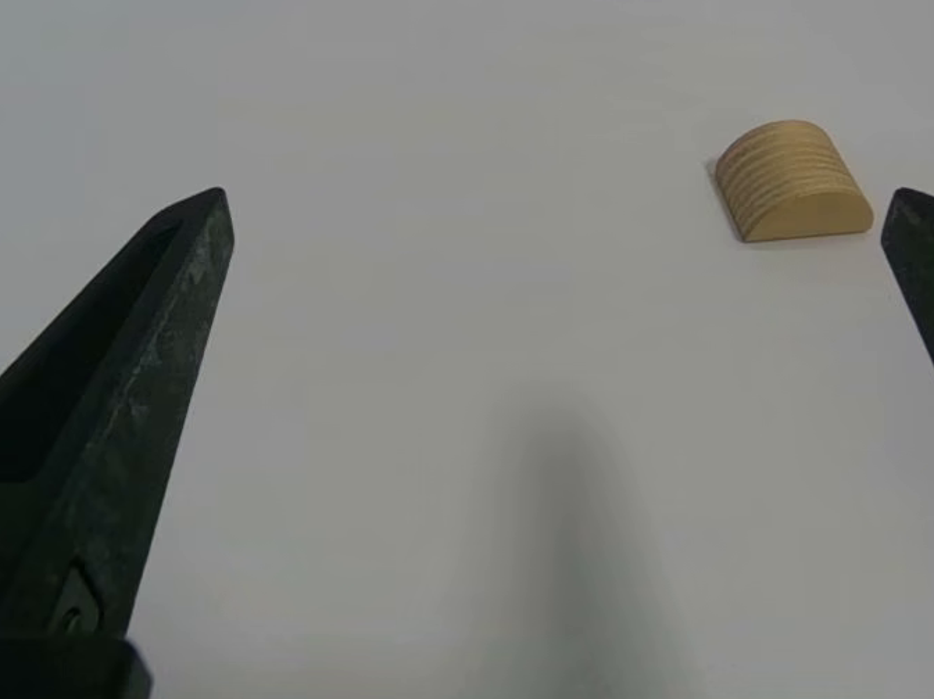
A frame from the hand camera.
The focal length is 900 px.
**Any idea how wide the ridged wedge-shaped wooden block at (793, 182) is (centimeters)? Tell me briefly.**
Maybe 3.7 cm.

